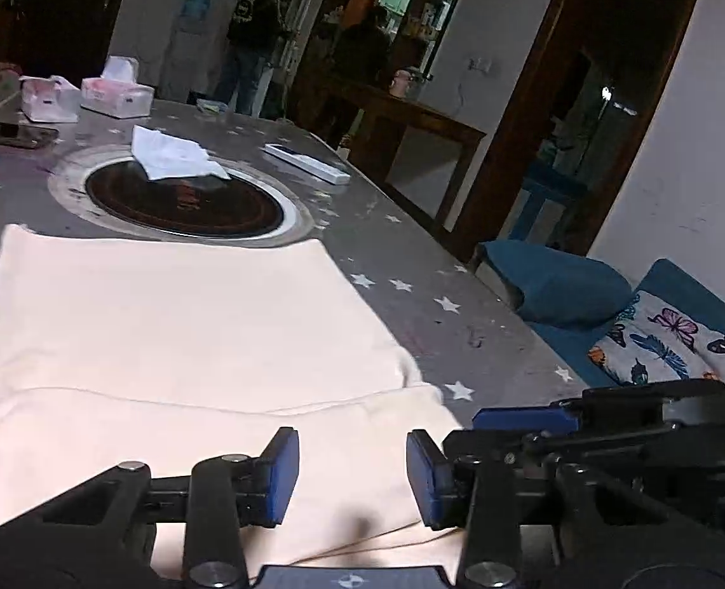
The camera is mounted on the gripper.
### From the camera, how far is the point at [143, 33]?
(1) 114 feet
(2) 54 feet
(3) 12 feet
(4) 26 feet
3

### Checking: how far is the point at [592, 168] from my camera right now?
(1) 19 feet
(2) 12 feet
2

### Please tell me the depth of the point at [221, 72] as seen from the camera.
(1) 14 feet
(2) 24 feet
1

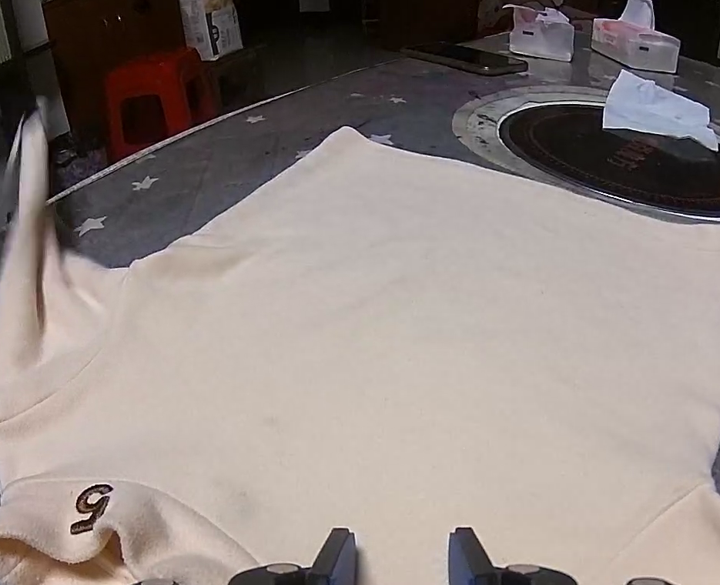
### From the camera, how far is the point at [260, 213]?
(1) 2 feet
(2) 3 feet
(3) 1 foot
3

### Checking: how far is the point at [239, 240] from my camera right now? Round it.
1 foot

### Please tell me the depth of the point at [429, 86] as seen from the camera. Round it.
2 feet

